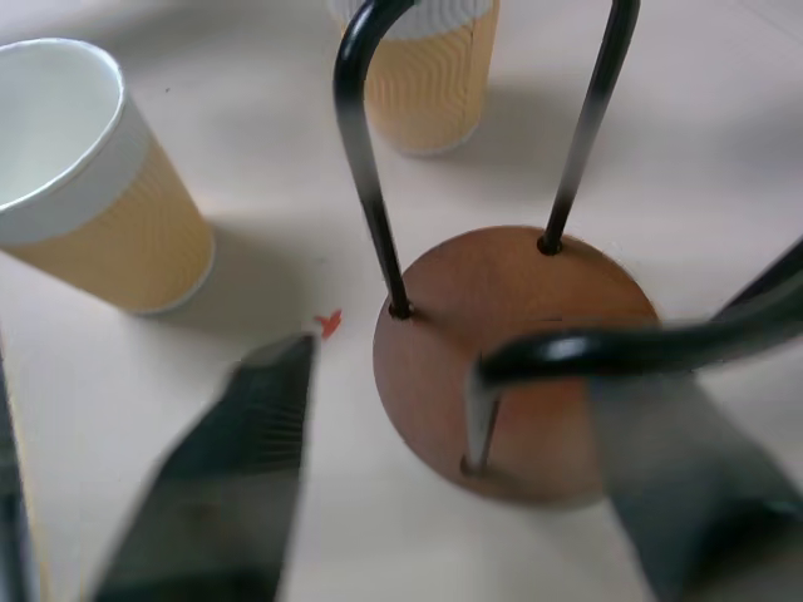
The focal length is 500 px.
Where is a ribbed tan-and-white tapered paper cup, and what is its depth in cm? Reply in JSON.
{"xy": [98, 212], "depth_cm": 15.5}
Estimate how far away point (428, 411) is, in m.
0.176
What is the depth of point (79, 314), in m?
0.217
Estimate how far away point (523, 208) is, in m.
0.217
